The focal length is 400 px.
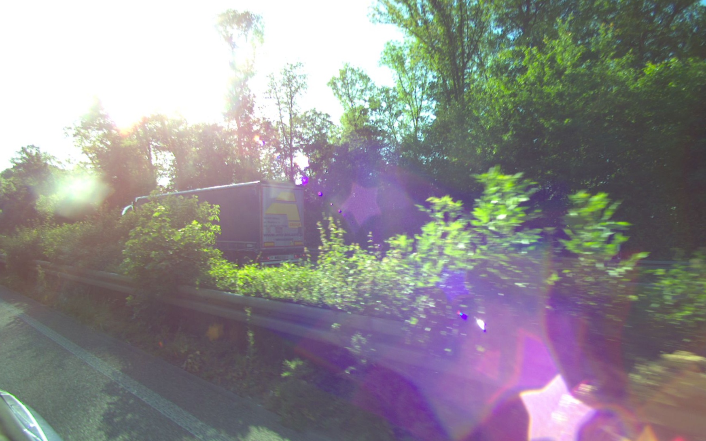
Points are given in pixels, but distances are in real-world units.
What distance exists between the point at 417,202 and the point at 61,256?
56.0 feet

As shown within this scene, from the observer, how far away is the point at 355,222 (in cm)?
2582

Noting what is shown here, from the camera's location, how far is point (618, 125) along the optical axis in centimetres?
1738

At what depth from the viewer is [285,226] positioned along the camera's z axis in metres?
16.3

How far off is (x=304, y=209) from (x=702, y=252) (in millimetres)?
14950

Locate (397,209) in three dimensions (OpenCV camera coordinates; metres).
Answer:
(2.69, -0.61, 24.26)

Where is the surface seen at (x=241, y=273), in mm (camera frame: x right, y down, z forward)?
(-1956, 905, 7122)

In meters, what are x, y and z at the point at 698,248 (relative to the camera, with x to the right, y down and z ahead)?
(12.69, 1.01, 14.67)

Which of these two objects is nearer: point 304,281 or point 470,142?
point 304,281

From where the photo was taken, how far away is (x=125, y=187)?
184 ft

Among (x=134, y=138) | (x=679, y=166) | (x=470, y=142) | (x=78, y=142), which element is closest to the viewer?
(x=679, y=166)

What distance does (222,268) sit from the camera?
643cm

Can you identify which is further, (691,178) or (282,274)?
(691,178)

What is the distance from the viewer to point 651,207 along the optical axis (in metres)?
15.5

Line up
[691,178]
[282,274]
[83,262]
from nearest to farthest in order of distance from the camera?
[282,274] → [83,262] → [691,178]

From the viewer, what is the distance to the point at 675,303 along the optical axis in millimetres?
2244

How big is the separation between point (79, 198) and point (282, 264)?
6413cm

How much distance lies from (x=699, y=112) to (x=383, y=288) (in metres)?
12.9

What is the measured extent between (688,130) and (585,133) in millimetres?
3423

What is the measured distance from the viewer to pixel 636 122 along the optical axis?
16867mm

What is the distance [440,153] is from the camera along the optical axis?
22004 millimetres

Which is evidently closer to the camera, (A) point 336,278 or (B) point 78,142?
(A) point 336,278

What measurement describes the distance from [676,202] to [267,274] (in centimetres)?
1592
